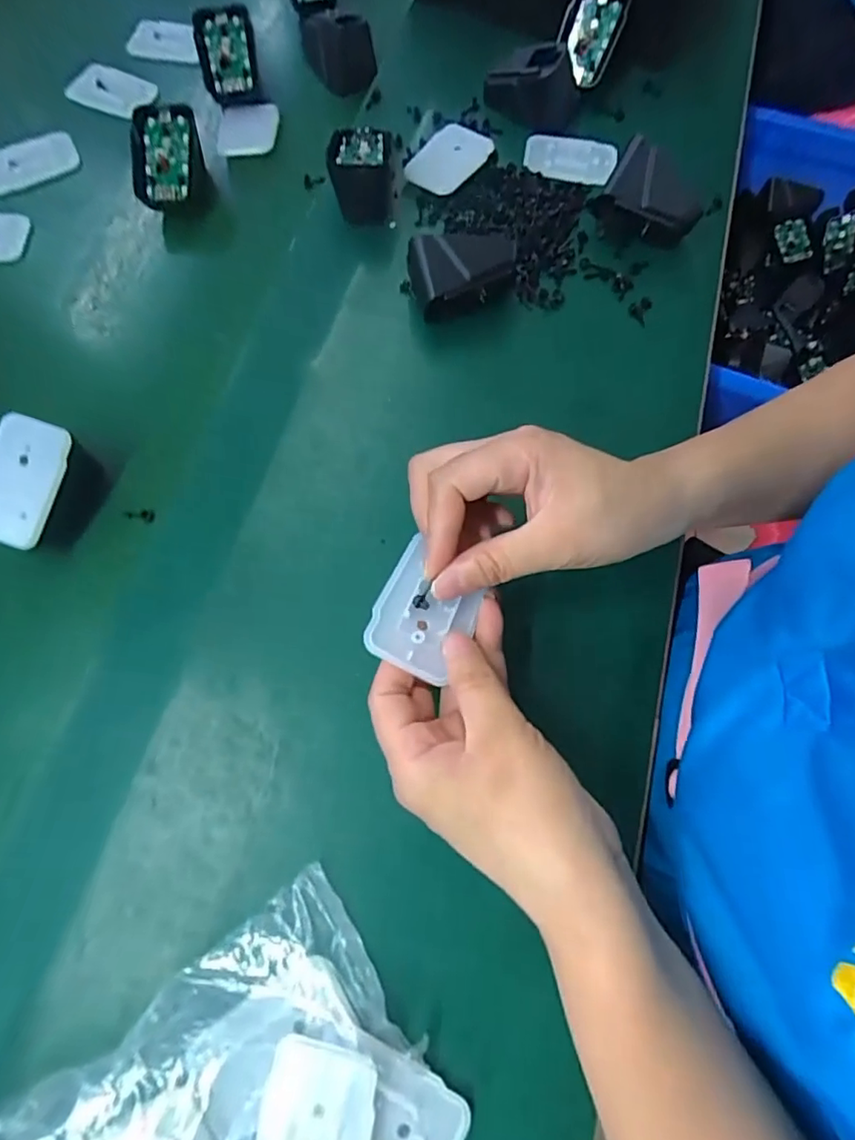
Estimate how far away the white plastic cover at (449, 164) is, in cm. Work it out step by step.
Edges: (476, 132), (421, 189)
Physical span ≈ 6.0 cm
Span in pixels = √((476 - 421)² + (189 - 132)²) = 79 px
Focal length ≈ 560 px
Depth = focal length · physical span / span in pixels = 560 · 6.0 / 79 = 42.5 cm
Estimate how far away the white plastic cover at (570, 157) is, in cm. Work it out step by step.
Edges: (524, 151), (616, 166)
Physical span ≈ 7.3 cm
Span in pixels = √((616 - 524)² + (166 - 151)²) = 93 px
Depth = focal length · physical span / span in pixels = 560 · 7.3 / 93 = 44.0 cm
